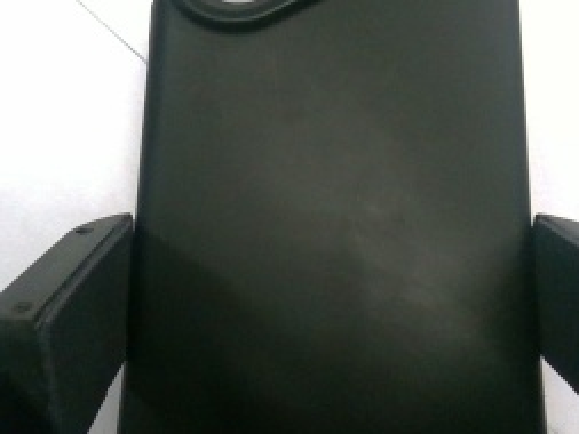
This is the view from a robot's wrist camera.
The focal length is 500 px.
Compute the depth of point (72,26) in camera coordinates.
=> 13.0 cm
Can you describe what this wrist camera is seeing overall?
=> A flat, dark rectangular object fills most of the view, with a raised, curved rim around an opening at its top edge. Dark gripper fingers reach in from the left and right sides. Behind it all is a pale surface with a thin dark line at the upper left.
Guess how far the point seen at (337,243) is from the lens.
=> 8.4 cm
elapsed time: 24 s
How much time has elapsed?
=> 24 seconds
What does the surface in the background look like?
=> It is a plain, pale, whitish surface with a thin dark line across it.
